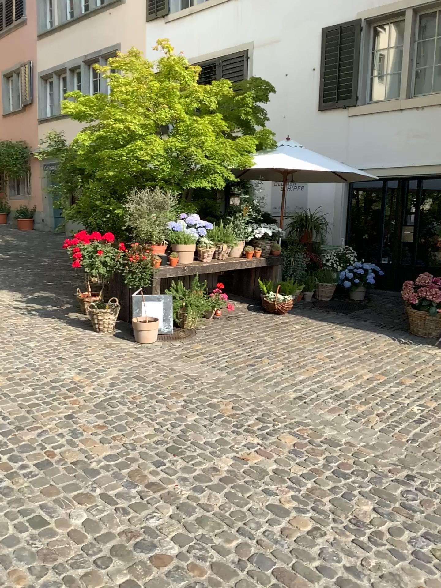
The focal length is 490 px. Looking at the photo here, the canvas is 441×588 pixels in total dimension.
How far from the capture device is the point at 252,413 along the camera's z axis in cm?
358

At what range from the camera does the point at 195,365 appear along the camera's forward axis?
4.58 m

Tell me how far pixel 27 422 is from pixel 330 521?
1986 millimetres

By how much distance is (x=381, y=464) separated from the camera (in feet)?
9.73

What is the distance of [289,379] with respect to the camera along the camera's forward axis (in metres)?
4.39

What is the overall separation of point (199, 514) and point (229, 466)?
0.48m

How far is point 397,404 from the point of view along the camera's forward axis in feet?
13.0

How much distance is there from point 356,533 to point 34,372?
9.43ft

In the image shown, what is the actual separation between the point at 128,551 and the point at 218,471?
30.7 inches

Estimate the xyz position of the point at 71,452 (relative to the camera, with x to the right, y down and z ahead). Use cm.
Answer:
(-87, 93, 284)

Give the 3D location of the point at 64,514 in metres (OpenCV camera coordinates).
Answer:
(-0.74, 1.04, 2.29)

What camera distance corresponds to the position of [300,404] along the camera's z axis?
3818 millimetres

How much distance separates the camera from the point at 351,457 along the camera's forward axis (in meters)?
3.02

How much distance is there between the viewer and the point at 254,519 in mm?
2352

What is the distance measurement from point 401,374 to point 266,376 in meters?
1.39

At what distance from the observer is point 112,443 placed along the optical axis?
9.76ft

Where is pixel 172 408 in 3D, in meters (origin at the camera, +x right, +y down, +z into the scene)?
(-0.36, 0.85, 3.55)
